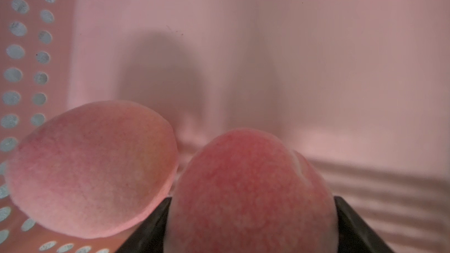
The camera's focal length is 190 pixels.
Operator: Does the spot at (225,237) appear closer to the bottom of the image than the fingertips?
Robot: Yes.
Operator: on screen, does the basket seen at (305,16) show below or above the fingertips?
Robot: The basket seen at (305,16) appears above the fingertips in the image.
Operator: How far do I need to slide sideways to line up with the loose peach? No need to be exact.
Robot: Something like 79 mm left.
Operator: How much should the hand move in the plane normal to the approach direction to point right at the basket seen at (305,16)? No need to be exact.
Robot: It's 42 mm right and 77 mm up in the gripper's frame.
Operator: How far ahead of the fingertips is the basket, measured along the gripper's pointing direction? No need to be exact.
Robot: 92 mm.
